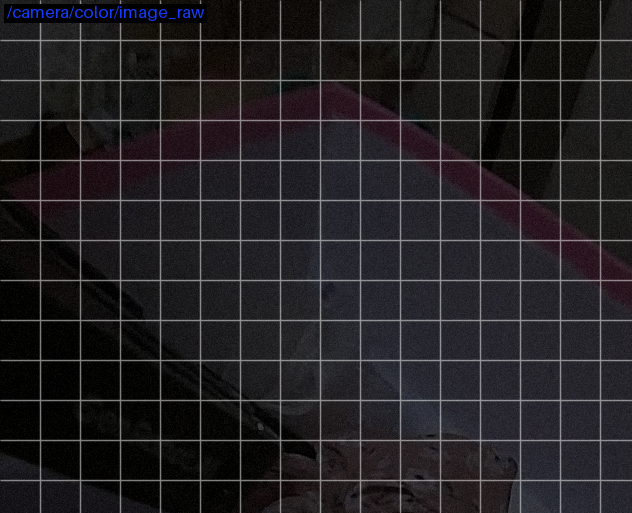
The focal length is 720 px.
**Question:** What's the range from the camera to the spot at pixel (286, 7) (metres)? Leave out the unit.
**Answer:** 1.288

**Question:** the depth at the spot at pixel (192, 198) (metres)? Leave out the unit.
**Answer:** 0.262

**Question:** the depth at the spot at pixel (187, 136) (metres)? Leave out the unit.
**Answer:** 0.247

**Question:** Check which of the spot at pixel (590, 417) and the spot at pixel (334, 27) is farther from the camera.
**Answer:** spot at pixel (334, 27)

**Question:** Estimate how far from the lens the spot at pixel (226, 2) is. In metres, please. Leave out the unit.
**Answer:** 1.404

